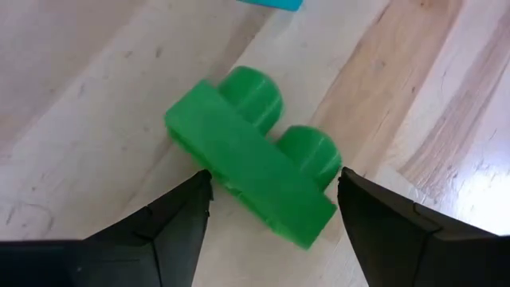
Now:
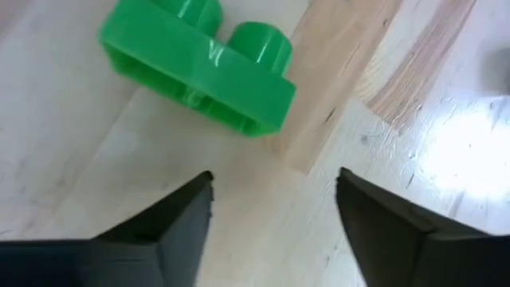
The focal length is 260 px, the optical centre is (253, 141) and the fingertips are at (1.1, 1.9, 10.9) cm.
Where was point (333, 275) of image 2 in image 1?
out of view
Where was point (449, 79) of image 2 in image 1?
[485, 144]
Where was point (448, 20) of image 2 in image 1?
[479, 84]
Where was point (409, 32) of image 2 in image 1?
[439, 97]
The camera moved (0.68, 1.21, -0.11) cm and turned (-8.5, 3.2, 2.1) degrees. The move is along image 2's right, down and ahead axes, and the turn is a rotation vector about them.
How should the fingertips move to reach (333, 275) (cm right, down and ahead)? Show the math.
Same point in image 1: out of view, so can't triangulate
Depth: about 13.8 cm
Right of the camera = (x - centre x) * depth / focal length = (333 - 253) * 13.8 / 260 = 4.2 cm
Down from the camera = (y - centre y) * depth / focal length = (275 - 141) * 13.8 / 260 = 7.1 cm
From the fingertips = (right, down, depth) - fingertips = (4.2, 7.1, 13.8) - (1.1, 1.9, 10.9) = (3.1, 5.2, 2.9) cm
Would closing now pinch that exact spot? no
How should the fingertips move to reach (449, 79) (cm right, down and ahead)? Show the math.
Same point in image 1: (485, 144)
Lens distortion: small
Corrected for the turn = (485, 144) rotated by (8.5, -3.2, -2.1) degrees = (462, 98)
Disparity in y = 98 - 79 = 19 px
Pixels from centre = 98 - 141 = -43 px
Depth = (focal length * move down - pixels from centre * move ahead) / disparity = (260 * 1.21 - (-43) * (-0.11)) / 19 = (314.6 - 4.73) / 19 = 309.87 / 19 = 16.3 cm
Right of the camera = (x - centre x) * depth / focal length = (449 - 253) * 16.3 / 260 = 12.3 cm
Down from the camera = (y - centre y) * depth / focal length = (79 - 141) * 16.3 / 260 = -3.9 cm
From the fingertips = (right, down, depth) - fingertips = (12.3, -3.9, 16.3) - (1.1, 1.9, 10.9) = (11.2, -5.8, 5.4) cm
Would closing now pinch that exact spot? no
